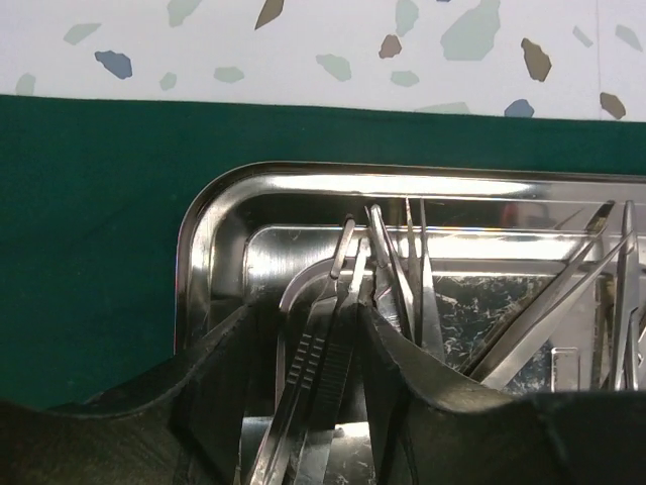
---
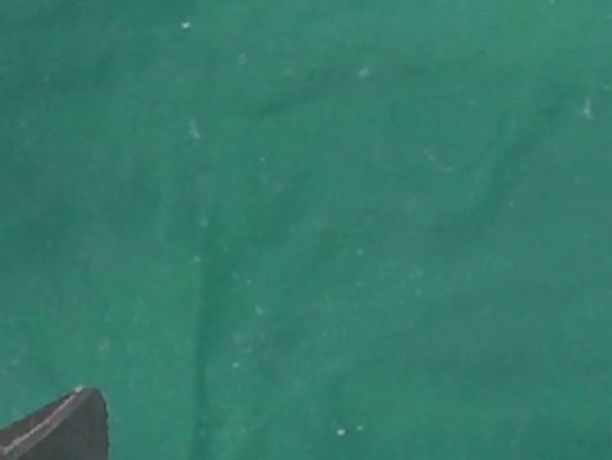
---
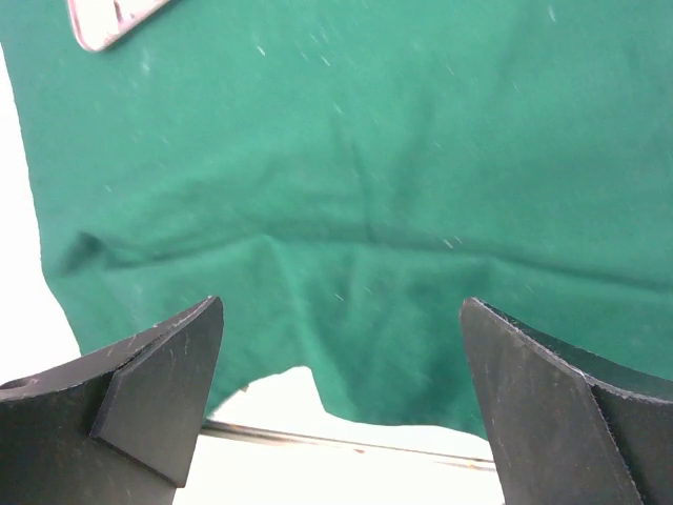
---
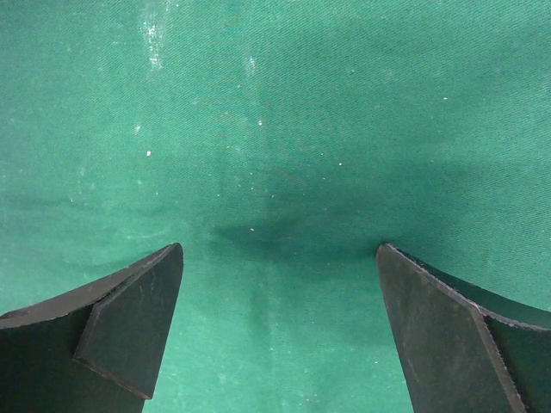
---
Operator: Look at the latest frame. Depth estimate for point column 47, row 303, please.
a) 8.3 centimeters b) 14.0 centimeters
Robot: a
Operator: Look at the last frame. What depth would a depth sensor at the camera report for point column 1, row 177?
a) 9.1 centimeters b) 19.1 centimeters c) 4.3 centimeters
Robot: b
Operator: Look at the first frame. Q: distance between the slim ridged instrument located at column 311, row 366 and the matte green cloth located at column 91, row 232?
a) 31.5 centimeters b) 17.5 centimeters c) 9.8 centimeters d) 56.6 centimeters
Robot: c
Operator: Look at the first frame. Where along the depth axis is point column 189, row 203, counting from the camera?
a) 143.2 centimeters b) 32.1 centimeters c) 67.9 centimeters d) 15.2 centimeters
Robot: d
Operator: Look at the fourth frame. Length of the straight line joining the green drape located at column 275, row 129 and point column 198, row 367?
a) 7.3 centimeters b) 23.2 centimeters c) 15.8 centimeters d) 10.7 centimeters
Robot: c
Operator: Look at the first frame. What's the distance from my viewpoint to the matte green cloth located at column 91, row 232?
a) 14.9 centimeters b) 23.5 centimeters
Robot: a
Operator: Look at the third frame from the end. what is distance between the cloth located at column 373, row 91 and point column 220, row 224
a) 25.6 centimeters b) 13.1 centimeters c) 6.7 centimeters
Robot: c
